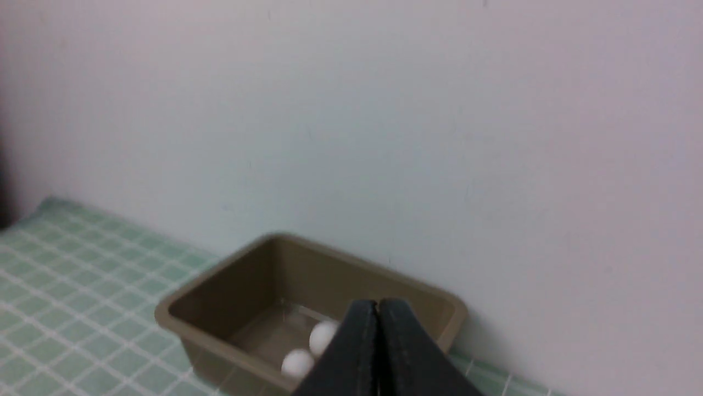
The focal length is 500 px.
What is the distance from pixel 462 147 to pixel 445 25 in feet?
0.416

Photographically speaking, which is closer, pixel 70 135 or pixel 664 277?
pixel 664 277

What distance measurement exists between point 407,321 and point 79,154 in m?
0.911

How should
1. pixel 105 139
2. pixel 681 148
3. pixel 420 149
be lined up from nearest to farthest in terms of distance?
pixel 681 148 → pixel 420 149 → pixel 105 139

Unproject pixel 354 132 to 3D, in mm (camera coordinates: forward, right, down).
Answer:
(597, -9, -89)

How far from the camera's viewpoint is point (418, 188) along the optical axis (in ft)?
1.915

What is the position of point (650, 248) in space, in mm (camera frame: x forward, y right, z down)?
(493, 284, 41)

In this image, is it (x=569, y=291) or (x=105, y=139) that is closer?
(x=569, y=291)

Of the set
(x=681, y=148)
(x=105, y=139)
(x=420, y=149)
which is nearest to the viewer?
(x=681, y=148)

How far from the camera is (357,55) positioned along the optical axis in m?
0.556

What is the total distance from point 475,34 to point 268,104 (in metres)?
0.280

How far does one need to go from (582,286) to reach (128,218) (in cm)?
72.3

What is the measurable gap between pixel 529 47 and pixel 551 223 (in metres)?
0.182

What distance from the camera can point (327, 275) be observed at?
0.667 m

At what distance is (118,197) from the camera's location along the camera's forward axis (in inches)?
33.43

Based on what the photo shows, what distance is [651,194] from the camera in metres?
0.473

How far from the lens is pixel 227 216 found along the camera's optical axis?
742 millimetres

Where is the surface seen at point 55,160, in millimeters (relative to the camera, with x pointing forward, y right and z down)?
(900, -551, -84)

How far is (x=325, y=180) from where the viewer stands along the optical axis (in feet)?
2.102

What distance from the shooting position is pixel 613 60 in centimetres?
44.1

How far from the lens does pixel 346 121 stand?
0.598 metres

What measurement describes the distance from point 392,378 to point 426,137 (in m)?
0.486

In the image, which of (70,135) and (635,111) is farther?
(70,135)
